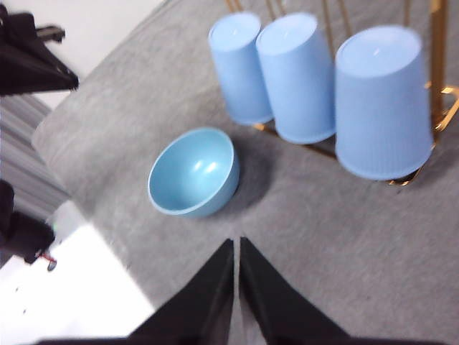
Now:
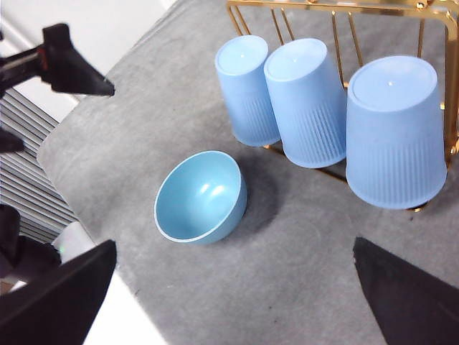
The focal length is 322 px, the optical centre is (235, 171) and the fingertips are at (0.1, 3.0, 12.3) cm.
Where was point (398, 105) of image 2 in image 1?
[383, 70]
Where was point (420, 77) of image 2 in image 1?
[406, 44]
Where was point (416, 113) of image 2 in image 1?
[400, 78]
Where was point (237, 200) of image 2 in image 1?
[229, 173]
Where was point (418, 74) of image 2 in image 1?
[404, 42]
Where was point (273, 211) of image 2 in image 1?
[265, 188]
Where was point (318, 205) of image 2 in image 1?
[308, 181]
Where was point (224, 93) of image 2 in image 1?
[217, 70]
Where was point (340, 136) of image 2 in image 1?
[330, 112]
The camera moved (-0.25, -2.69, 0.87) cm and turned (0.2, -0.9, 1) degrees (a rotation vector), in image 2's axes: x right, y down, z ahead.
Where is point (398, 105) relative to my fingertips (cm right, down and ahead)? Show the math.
Same point in image 1: (383, 70)
Lens distortion: small
Corrected for the turn = (383, 70) rotated by (-0.2, 0.9, -1) degrees = (387, 68)
Disparity in y = 68 - 105 = -37 px
Pixels from centre = 68 - 171 = -103 px
Depth = (focal length · move down - pixels from centre · move ahead) / disparity = (322 · (-2.69) - (-103) · 0.87) / (-37) = (-866.18 - (-89.61)) / (-37) = -776.57 / (-37) = 21.0 cm
Right of the camera = (x - centre x) · depth / focal length = (398 - 235) · 21.0 / 322 = 10.6 cm
Down from the camera = (y - centre y) · depth / focal length = (105 - 171) · 21.0 / 322 = -4.3 cm
Offset = (right, down, depth) - fingertips = (10.6, -4.3, 21.0) - (0.1, 3.0, 12.3) = (10.5, -7.3, 8.7) cm
Would the fingertips close on that exact spot? no
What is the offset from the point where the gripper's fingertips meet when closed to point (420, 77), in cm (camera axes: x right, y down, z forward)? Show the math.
Same point in image 1: (406, 44)
Lens distortion: small
Corrected for the turn = (406, 44) rotated by (-0.2, 0.9, -1) degrees = (410, 41)
Disparity in y = 41 - 77 = -36 px
Pixels from centre = 41 - 171 = -130 px
Depth = (focal length · move down - pixels from centre · move ahead) / disparity = (322 · (-2.69) - (-130) · 0.87) / (-36) = (-866.18 - (-113.1)) / (-36) = -753.08 / (-36) = 20.9 cm
Right of the camera = (x - centre x) · depth / focal length = (420 - 235) · 20.9 / 322 = 12.0 cm
Down from the camera = (y - centre y) · depth / focal length = (77 - 171) · 20.9 / 322 = -6.1 cm
Offset = (right, down, depth) - fingertips = (12.0, -6.1, 20.9) - (0.1, 3.0, 12.3) = (11.9, -9.1, 8.6) cm
Would the fingertips close on that exact spot? no
